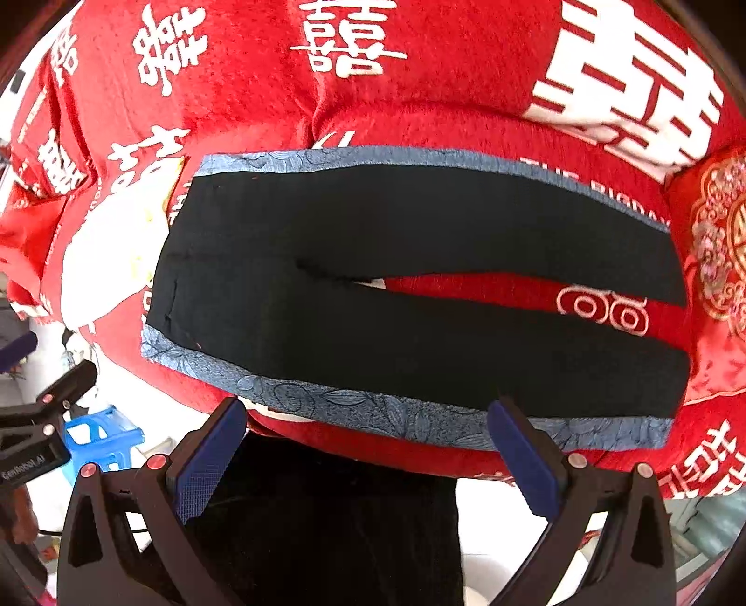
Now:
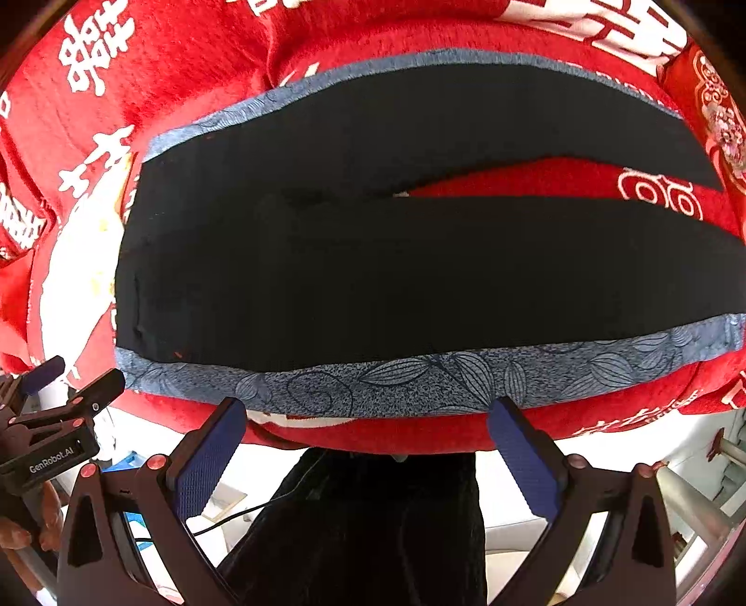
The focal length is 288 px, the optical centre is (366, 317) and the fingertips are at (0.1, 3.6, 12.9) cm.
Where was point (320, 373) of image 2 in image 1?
[297, 385]
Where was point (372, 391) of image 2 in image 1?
[327, 405]
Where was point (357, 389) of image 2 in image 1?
[318, 401]
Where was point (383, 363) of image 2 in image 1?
[337, 390]
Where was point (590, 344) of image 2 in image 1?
[484, 413]
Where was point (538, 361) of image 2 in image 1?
[441, 414]
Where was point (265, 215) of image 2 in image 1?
[283, 265]
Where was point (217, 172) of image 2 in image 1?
[254, 210]
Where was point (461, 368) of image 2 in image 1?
[386, 405]
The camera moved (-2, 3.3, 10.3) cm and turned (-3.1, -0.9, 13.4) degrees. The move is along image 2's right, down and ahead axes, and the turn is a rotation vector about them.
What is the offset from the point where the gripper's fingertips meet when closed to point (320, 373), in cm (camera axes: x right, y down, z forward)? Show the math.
Match in image 1: (297, 385)
Lens distortion: small
Without the rotation = (297, 385) rotated by (3.1, 0.9, -13.4) degrees = (318, 382)
Disparity in y = 382 - 373 = 9 px, too small to triangulate
Depth by eye ≈ 20.0 cm
Right of the camera ≈ -3.3 cm
Down from the camera ≈ 4.0 cm
Offset = (right, down, depth) - fingertips = (-3.3, 4.0, 20.0) - (0.1, 3.6, 12.9) = (-3.4, 0.4, 7.1) cm
If I closed now, would that point be between the fingertips? no
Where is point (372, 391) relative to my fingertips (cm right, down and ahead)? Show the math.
Match in image 1: (327, 405)
Lens distortion: small
Without the rotation = (327, 405) rotated by (3.1, 0.9, -13.4) degrees = (351, 394)
Disparity in x = 351 - 372 = -21 px
Pixels from centre = 351 - 366 = -15 px
Depth = (focal length × move right - pixels from centre × move ahead) / disparity = (288 × (-2) - (-15) × 10.3) / (-21) = (-576 - (-154.5)) / (-21) = -421.5 / (-21) = 20.1 cm
Right of the camera = (x - centre x) × depth / focal length = (372 - 366) × 20.1 / 288 = 0.4 cm
Down from the camera = (y - centre y) × depth / focal length = (391 - 317) × 20.1 / 288 = 5.2 cm
Offset = (right, down, depth) - fingertips = (0.4, 5.2, 20.1) - (0.1, 3.6, 12.9) = (0.3, 1.6, 7.2) cm
If I closed now, would that point be between the fingertips? no
